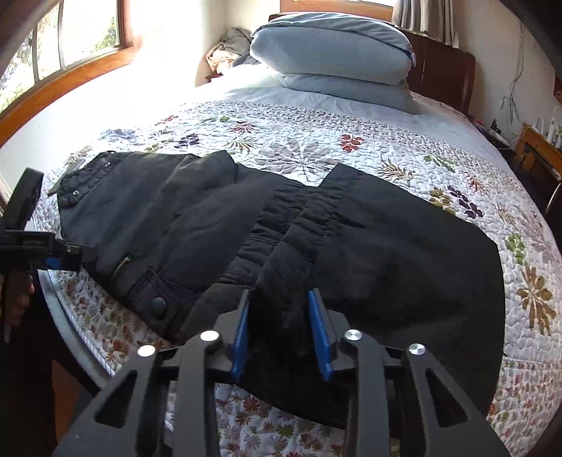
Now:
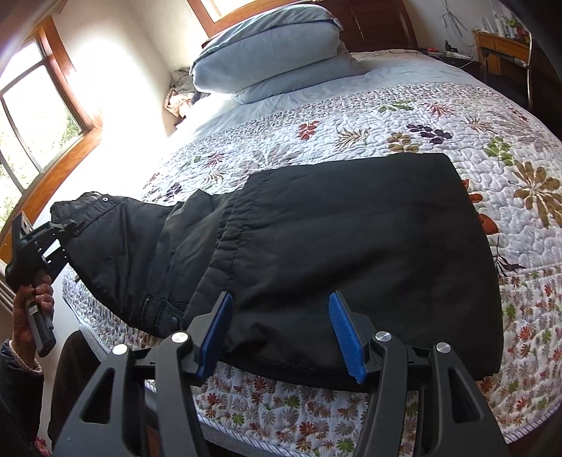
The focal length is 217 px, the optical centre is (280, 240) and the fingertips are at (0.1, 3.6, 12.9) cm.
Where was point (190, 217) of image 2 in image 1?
[209, 179]
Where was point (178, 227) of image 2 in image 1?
[192, 185]
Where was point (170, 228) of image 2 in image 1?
[180, 181]
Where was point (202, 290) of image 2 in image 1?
[229, 282]
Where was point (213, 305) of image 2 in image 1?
[238, 303]
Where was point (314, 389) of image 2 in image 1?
[312, 423]
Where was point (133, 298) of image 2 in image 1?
[106, 247]
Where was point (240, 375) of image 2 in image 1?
[228, 389]
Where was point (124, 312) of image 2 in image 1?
[90, 260]
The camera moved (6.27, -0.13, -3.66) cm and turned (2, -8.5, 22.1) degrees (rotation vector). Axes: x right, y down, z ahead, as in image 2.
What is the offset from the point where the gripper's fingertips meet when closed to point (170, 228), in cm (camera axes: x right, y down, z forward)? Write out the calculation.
Match in image 1: (180, 181)
Lens distortion: too large to triangulate
Depth by eye ≈ 27.8 cm
Right of the camera ≈ -15.7 cm
Down from the camera ≈ -1.7 cm
From the fingertips = (right, down, depth) − fingertips = (-15.7, -1.7, 27.8) − (0.1, 3.6, 12.9) = (-15.8, -5.3, 14.9) cm
Is that point where the fingertips would close? no
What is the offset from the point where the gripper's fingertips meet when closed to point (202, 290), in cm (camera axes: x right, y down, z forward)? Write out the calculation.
Match in image 1: (229, 282)
Lens distortion: small
Without the rotation = (229, 282) rotated by (-2, 8.5, -22.1) degrees = (282, 299)
Parallax in x = 282 − 202 = 80 px
Pixels from centre = 282 − 280 = 2 px
Depth = (focal length × move right − pixels from centre × move ahead) ÷ parallax = (217 × 6.27 − 2 × (-3.66)) ÷ 80 = (1360.59 − (-7.32)) ÷ 80 = 1367.91 ÷ 80 = 17.1 cm
Right of the camera ≈ -6.6 cm
Down from the camera ≈ 4.3 cm
From the fingertips = (right, down, depth) − fingertips = (-6.6, 4.3, 17.1) − (0.1, 3.6, 12.9) = (-6.7, 0.7, 4.2) cm
Is that point where the fingertips would close? no
